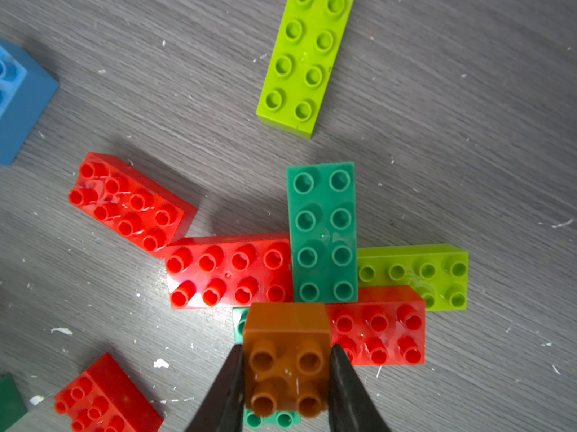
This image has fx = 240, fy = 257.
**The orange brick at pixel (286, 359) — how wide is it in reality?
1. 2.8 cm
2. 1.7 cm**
1

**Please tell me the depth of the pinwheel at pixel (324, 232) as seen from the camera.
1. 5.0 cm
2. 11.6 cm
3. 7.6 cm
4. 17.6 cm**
2

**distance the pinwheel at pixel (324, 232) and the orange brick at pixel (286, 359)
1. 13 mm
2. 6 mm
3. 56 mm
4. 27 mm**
3

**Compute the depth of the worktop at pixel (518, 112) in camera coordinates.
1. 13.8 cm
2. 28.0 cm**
1

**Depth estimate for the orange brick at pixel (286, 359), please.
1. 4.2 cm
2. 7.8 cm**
2

